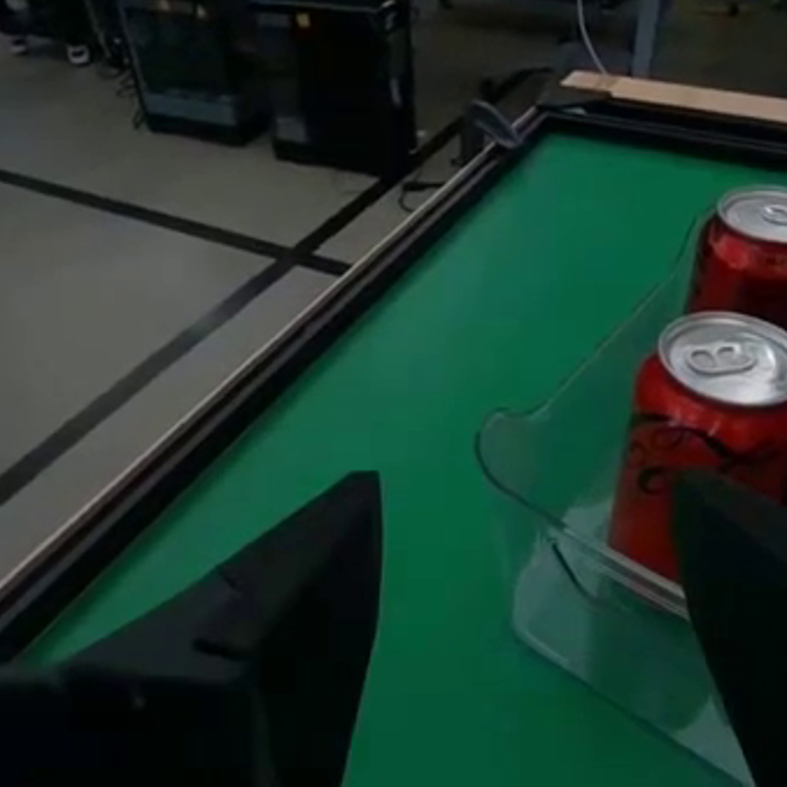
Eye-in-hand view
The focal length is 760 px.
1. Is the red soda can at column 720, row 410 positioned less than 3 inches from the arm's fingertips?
no
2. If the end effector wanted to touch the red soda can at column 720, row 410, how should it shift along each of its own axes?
right 3.2 inches, then down 1.8 inches, then forward 5.7 inches
